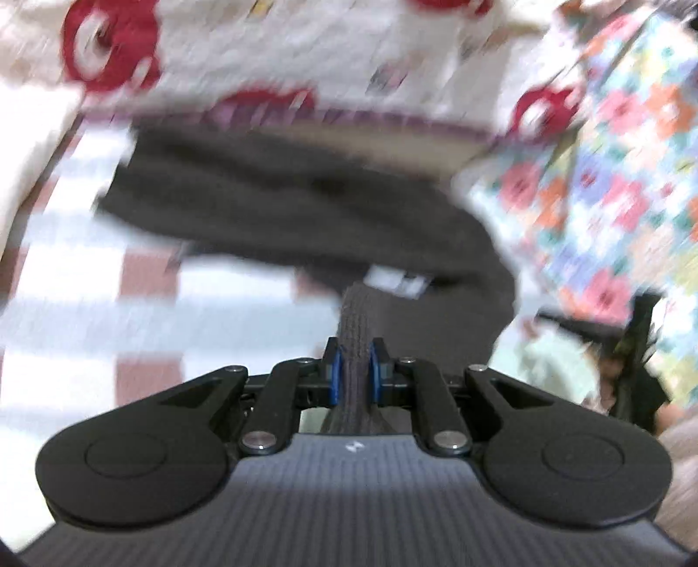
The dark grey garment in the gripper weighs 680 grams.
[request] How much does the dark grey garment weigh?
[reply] 680 grams
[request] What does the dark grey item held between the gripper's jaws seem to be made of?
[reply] Soft knitted fabric
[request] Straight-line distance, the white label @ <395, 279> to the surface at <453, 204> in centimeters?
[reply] Approximately 27 cm
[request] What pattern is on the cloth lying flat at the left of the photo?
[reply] Checks
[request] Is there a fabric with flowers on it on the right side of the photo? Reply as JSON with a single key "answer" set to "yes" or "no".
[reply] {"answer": "yes"}
